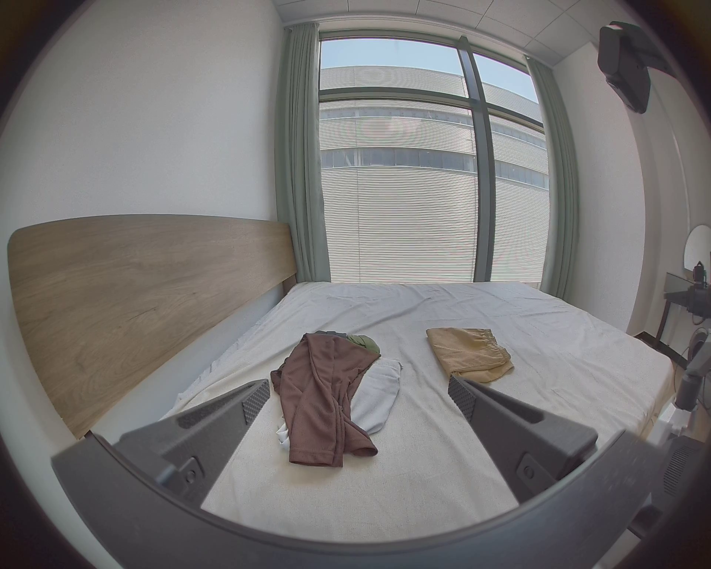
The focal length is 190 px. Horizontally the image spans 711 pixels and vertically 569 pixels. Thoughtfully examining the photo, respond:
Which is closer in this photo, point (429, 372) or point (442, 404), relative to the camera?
point (442, 404)

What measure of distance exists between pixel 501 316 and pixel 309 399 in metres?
0.943

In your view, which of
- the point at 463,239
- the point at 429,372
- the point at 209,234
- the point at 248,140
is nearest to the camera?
the point at 429,372

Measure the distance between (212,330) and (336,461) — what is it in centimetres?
60.0

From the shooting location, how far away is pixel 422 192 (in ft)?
4.661

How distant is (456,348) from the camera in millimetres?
581

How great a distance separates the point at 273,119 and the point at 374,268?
4.705 ft

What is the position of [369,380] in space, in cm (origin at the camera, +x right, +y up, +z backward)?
(3.6, -23.5, -44.5)

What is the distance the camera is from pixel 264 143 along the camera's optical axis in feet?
3.411

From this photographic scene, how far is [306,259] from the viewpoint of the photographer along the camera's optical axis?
142.9 centimetres

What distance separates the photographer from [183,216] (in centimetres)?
46.7

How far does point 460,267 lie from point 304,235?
1.333 m

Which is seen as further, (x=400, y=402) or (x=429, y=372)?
(x=429, y=372)

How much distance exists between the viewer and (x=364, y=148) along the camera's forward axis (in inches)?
53.10

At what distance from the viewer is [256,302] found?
3.019 ft

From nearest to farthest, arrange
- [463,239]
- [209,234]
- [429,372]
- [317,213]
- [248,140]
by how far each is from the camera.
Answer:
[429,372] < [209,234] < [248,140] < [317,213] < [463,239]

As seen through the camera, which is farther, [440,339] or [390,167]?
[390,167]

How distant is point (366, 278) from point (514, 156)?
1820mm

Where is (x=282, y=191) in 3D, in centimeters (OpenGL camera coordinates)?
(-53.9, 69.7, -129.2)

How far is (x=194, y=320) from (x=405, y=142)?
1783mm

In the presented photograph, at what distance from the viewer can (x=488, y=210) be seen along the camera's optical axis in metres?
1.348

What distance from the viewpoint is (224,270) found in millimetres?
668

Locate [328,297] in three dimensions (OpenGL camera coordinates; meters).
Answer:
(-0.162, -0.071, -1.161)
